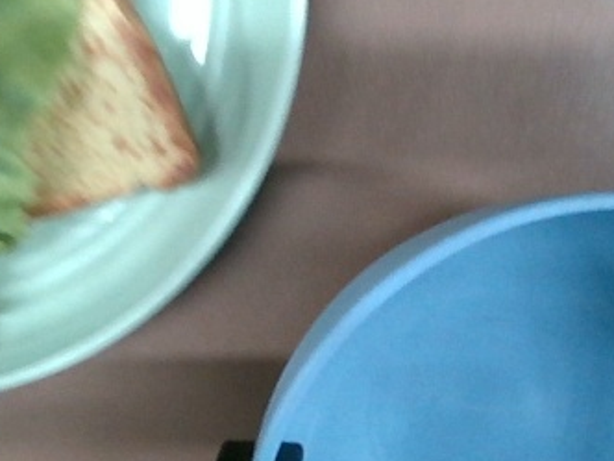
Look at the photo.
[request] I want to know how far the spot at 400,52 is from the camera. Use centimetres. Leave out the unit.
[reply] 19
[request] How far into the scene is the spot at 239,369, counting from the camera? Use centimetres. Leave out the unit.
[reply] 21
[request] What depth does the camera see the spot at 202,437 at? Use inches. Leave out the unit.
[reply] 8
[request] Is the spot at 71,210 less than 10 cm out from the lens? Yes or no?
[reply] no
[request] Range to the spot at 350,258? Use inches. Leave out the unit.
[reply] 8
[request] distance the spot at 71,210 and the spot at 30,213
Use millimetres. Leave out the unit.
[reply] 9
